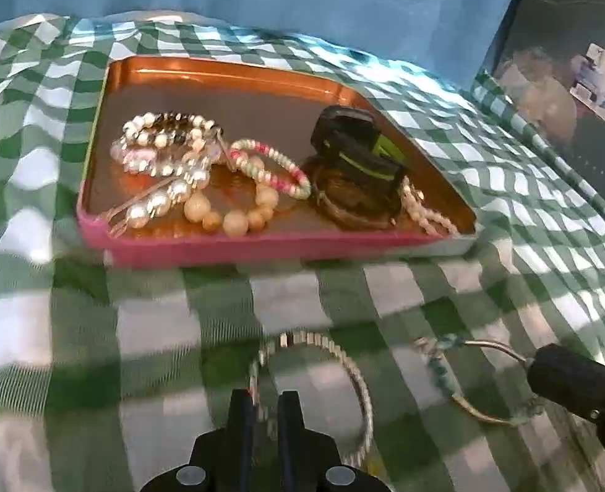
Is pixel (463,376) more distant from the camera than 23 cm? Nope
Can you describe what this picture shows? A dark gripper reaches toward a beaded bracelet on a green and white checked cloth, with another bracelet to the right and a copper-coloured tray of jewelry behind.
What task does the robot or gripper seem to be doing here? It seems to be picking up bracelets from the table, probably to put them with the others.
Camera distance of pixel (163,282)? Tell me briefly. About 15.3 cm.
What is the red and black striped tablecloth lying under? The tablecloth is actually green and white checked, and it lies under a tray and some bracelets.
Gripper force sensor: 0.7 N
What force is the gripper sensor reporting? The gripper force sensor reports 0.7 N.
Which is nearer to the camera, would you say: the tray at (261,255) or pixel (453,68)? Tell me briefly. Looks like the tray at (261,255).
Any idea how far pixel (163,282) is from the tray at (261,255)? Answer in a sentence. I'd say 4.8 cm.
